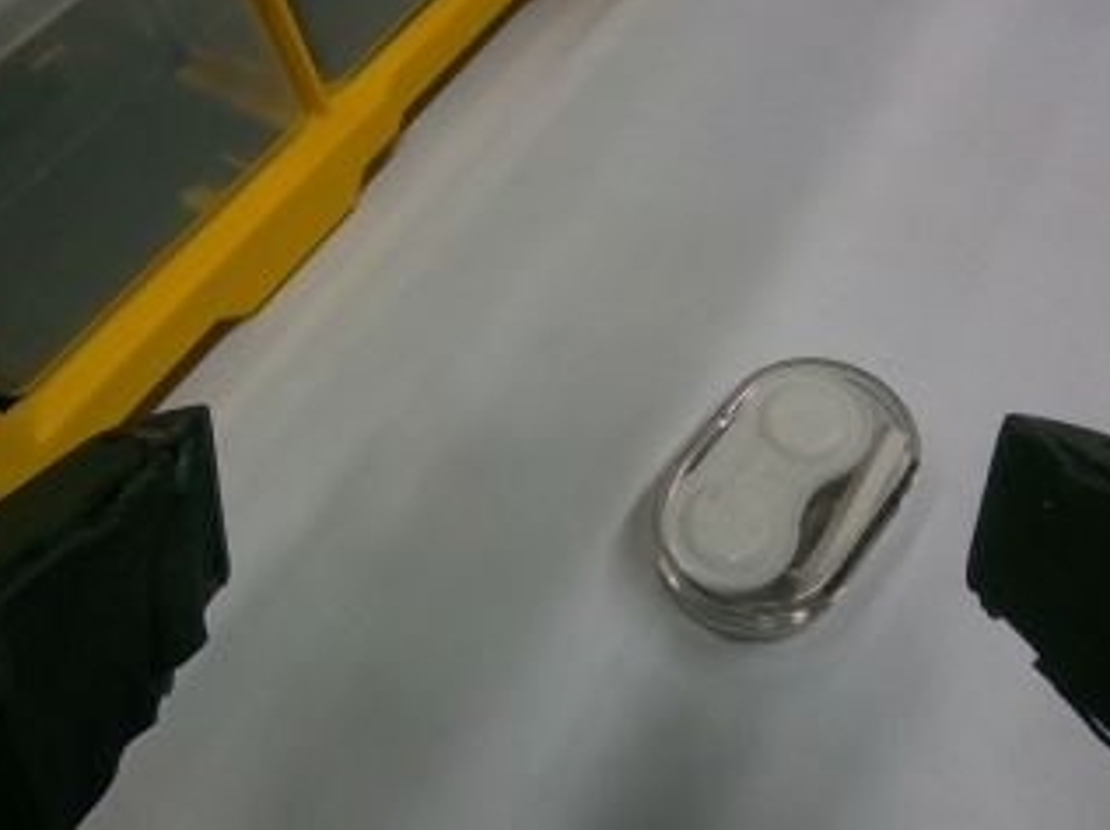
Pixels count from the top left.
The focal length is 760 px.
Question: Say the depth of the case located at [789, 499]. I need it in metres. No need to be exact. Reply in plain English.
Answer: Along the camera's viewing axis, the case located at [789, 499] is 0.16 m out.

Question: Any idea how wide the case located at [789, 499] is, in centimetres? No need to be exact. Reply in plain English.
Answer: From the image, the width of the case located at [789, 499] is estimated at 4 cm.

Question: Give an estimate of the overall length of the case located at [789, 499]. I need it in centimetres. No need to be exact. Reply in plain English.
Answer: Along its longest axis, the case located at [789, 499] measures 7 cm.

